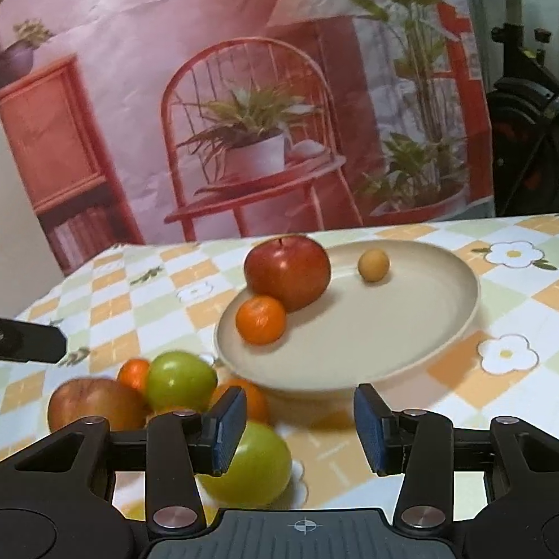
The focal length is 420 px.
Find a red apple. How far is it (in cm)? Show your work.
Pixel: (289, 270)
Opposite edges: (252, 249), (325, 289)
Apparent size = sqrt((325 - 252)^2 + (289 - 249)^2) = 83 px
Real size ≈ 6.7 cm
Distance = focal length * real size / apparent size = 420 * 6.7 / 83 = 33.9 cm
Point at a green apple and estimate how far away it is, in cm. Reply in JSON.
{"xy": [179, 378], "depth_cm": 25.5}
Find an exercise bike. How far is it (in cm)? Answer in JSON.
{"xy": [556, 161], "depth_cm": 103.7}
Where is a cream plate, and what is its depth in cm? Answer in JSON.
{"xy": [362, 332], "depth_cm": 30.6}
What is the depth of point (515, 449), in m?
0.075
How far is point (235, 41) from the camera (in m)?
0.819
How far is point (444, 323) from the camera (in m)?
0.288
